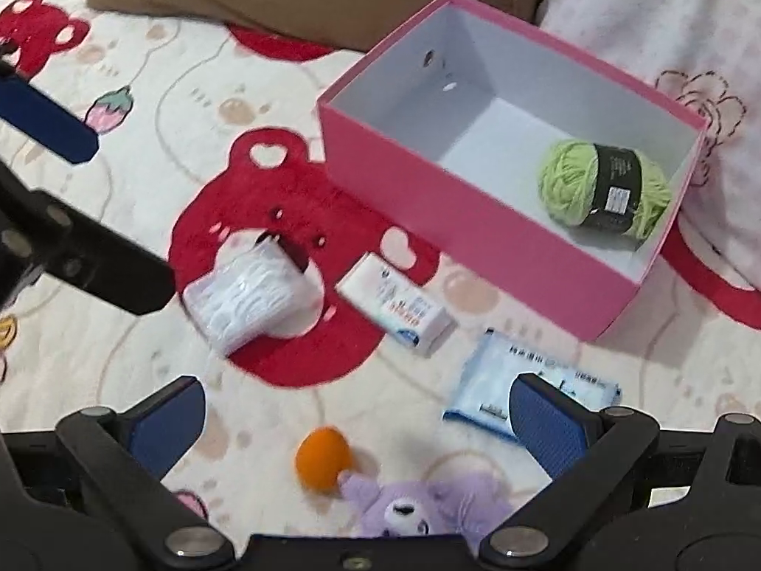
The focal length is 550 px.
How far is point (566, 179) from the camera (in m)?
0.43
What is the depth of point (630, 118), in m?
0.47
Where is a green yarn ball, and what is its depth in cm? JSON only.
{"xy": [605, 189], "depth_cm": 42.6}
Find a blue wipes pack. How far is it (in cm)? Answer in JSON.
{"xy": [490, 383], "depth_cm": 39.9}
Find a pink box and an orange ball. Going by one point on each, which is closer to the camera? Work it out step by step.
Pink box: at (435, 199), depth ≈ 42.0 cm
Orange ball: at (323, 457), depth ≈ 34.8 cm
Compare the depths: 34.8 < 42.0
Answer: orange ball
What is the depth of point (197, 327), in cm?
43.4
